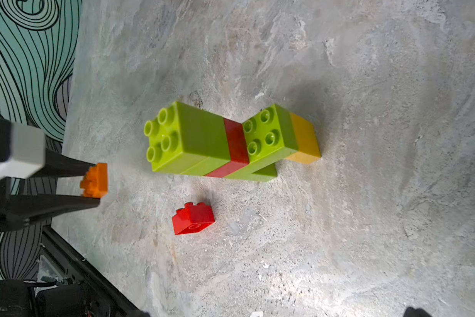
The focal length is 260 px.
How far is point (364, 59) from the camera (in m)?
0.203
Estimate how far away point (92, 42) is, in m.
0.536
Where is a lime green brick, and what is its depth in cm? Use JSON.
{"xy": [189, 145], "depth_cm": 15.2}
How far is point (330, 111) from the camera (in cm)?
21.6
